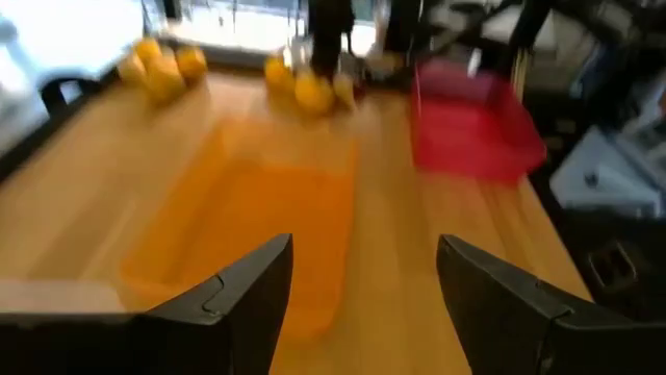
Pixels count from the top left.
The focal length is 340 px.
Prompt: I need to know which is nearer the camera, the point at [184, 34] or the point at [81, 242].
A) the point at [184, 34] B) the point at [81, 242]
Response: B

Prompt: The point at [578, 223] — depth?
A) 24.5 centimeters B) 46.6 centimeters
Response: B

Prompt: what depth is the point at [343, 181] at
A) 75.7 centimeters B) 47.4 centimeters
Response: B

